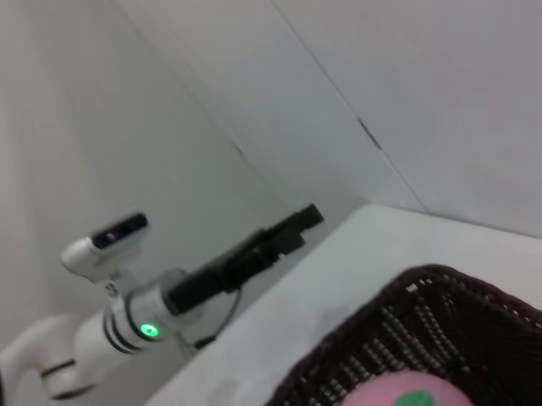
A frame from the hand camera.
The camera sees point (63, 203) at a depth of 1.094 m.
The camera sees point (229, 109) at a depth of 1.052 m.
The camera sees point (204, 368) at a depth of 0.741 m.
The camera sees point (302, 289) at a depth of 0.738 m.
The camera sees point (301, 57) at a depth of 0.627 m.
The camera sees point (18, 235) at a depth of 1.057 m.
